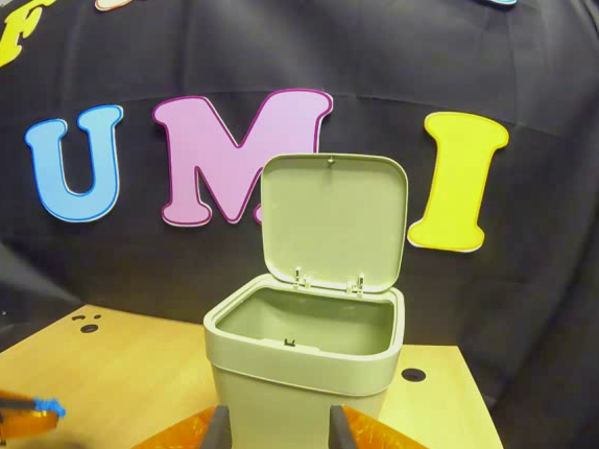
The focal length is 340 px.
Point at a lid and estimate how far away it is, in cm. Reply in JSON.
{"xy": [334, 194], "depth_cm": 41.7}
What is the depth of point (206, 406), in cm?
55.2
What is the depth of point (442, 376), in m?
0.63
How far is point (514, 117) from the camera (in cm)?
45.3
